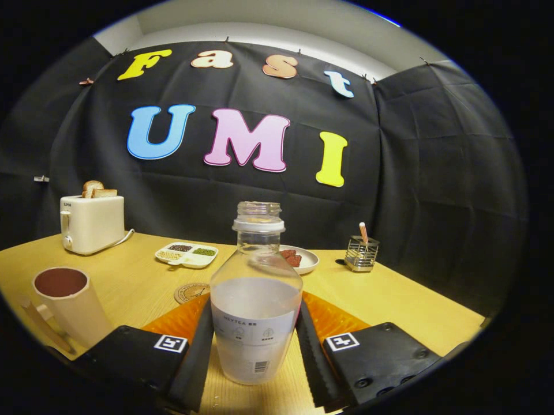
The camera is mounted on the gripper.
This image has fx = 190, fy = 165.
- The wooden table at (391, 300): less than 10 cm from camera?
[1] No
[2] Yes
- [1] No
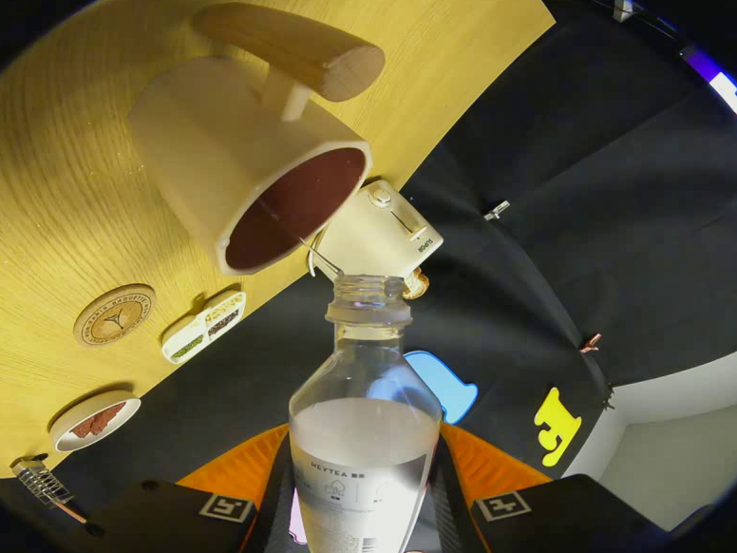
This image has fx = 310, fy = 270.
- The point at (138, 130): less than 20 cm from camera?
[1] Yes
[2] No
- [1] Yes
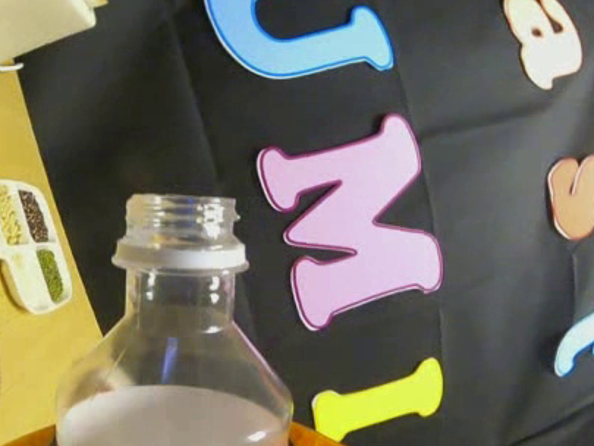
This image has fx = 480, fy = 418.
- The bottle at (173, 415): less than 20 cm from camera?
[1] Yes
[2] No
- [1] Yes
